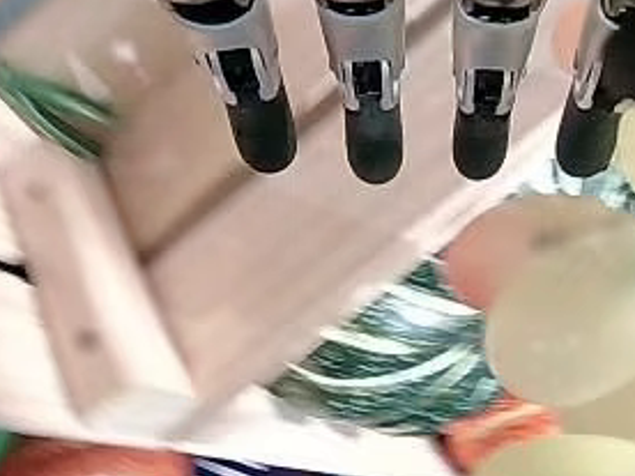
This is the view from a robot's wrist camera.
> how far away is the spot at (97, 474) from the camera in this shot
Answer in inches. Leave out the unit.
16.7
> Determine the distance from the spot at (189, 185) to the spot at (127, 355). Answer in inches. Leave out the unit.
3.1
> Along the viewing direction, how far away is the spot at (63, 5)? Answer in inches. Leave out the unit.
10.8
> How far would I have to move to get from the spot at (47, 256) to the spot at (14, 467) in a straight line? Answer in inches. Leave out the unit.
8.9
